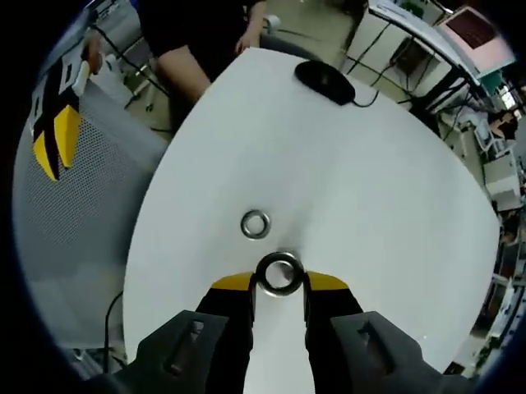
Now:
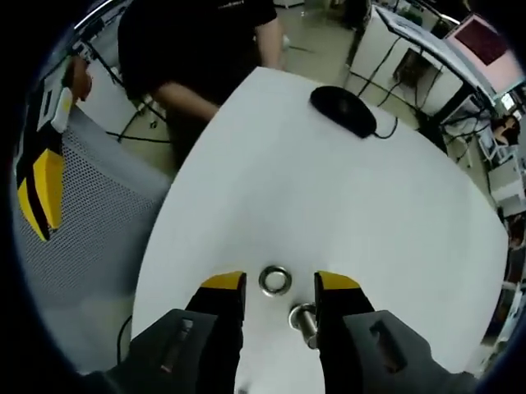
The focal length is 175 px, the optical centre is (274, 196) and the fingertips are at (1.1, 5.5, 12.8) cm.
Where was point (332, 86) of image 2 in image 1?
[315, 61]
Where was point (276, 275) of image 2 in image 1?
[257, 220]
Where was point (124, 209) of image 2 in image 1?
[121, 176]
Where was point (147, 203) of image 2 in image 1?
[141, 171]
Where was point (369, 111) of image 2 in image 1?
[348, 81]
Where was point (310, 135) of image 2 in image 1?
[293, 102]
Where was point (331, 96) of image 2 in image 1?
[314, 70]
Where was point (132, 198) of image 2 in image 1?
[129, 164]
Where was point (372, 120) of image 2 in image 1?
[351, 89]
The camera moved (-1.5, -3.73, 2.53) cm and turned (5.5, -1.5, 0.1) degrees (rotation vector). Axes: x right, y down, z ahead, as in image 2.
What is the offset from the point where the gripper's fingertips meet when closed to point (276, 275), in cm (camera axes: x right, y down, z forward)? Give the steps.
Same point in image 1: (257, 220)
Lens distortion: too large to triangulate
Depth by eye ≈ 18.1 cm
Right of the camera ≈ 0.3 cm
Down from the camera ≈ 8.9 cm
Offset = (right, down, depth) - fingertips = (0.3, 8.9, 18.1) - (1.1, 5.5, 12.8) = (-0.8, 3.4, 5.3) cm
Between the fingers? no
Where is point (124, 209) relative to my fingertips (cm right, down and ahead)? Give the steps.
Same point in image 1: (121, 176)
Lens distortion: too large to triangulate
Depth by eye ≈ 16.1 cm
Right of the camera ≈ -19.1 cm
Down from the camera ≈ 1.7 cm
Offset = (right, down, depth) - fingertips = (-19.1, 1.7, 16.1) - (1.1, 5.5, 12.8) = (-20.2, -3.8, 3.3) cm
Between the fingers? no
